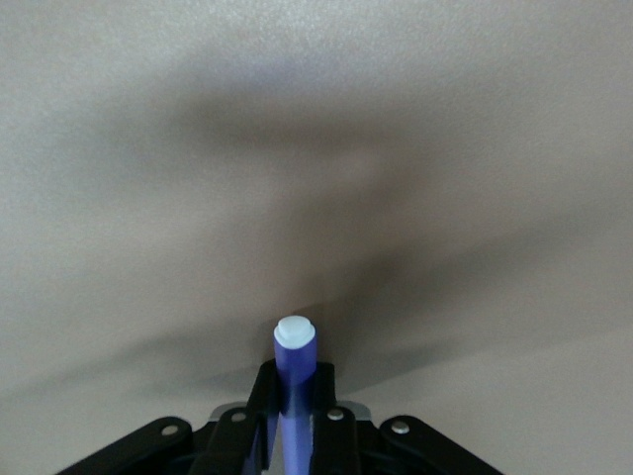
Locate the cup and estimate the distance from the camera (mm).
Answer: I don't see the cup anywhere in the frame.
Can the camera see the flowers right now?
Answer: no
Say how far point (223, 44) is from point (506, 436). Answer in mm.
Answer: 193 millimeters
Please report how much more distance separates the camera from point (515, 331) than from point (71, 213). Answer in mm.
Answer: 27 millimeters
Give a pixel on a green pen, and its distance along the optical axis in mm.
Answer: There isn't a green pen in this view.
